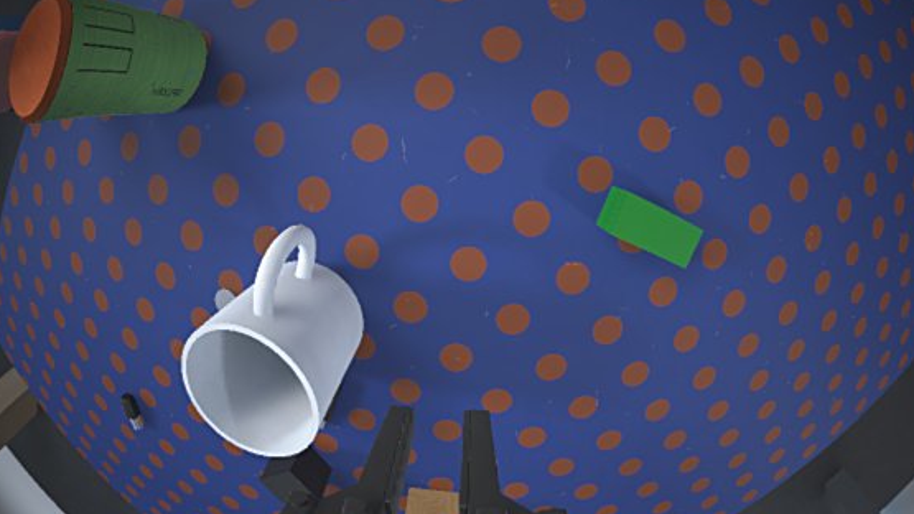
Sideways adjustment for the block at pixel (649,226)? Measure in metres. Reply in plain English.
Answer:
Just about 0.11 meters to the right.
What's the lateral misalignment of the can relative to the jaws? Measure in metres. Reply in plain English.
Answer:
0.17 meters to the left, approximately.
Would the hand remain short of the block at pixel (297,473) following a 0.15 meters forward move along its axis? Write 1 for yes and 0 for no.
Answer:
0
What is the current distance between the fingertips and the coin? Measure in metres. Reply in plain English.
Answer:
The coin is 0.21 meters away.
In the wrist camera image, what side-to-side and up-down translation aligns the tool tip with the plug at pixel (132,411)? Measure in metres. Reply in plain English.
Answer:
I'd say 0.34 meters to the left and 0.11 meters down.
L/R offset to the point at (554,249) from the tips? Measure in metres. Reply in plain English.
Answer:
Approximately 0.06 meters to the right.
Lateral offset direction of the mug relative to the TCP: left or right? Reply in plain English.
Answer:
Left, as far as I can tell.
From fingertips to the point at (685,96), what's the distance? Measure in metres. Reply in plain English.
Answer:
About 0.23 meters from the point at (685,96).
